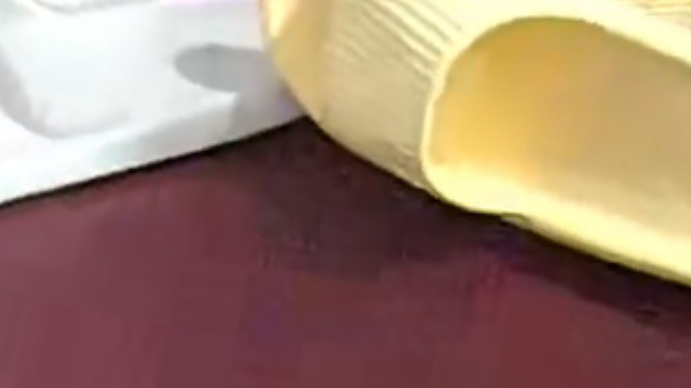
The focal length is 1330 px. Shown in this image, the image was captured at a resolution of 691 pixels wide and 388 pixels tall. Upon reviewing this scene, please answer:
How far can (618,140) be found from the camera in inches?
20.15

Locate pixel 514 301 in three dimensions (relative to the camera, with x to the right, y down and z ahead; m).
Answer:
(0.073, 0.047, 0.571)

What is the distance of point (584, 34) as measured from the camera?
1.648 ft

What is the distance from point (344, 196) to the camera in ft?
1.92

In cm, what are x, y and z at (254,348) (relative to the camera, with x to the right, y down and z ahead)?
(-4.0, 6.8, 59.0)

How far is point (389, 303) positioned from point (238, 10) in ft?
0.50

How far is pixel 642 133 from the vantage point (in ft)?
1.66

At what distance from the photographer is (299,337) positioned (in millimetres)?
589

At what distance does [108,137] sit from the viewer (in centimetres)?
58.2

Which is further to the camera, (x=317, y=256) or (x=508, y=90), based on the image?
(x=317, y=256)

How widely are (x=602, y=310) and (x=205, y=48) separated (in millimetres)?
216

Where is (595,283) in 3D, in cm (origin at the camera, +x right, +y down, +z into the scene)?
(10.6, 3.8, 55.9)

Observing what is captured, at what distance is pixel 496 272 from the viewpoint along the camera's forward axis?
57.2cm

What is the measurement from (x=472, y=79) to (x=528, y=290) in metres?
0.10

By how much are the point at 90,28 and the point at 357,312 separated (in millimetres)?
180

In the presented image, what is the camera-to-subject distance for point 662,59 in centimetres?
49.2

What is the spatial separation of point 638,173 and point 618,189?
0.035ft

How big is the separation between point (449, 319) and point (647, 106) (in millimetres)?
136

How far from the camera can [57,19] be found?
623 millimetres
